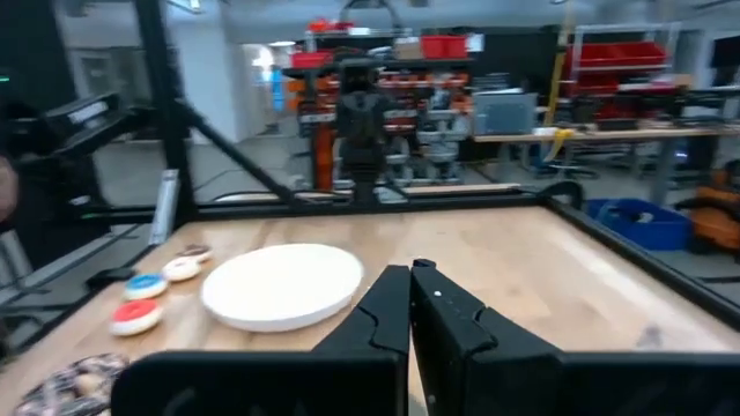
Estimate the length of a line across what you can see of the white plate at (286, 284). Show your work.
Actual size ~ 18.4 cm
Edges: (202, 287), (357, 287)
Size in pixels = 357 - 202 = 155 px
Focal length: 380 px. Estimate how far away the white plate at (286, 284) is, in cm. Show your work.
Depth = focal length * actual size / size in pixels = 380 * 18.4 / 155 = 45.1 cm
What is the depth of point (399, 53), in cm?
210.6
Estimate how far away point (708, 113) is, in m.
2.643
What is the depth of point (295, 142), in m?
2.557
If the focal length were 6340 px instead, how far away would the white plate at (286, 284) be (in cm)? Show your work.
Depth = focal length * actual size / size in pixels = 6340 * 18.4 / 155 = 752.6 cm
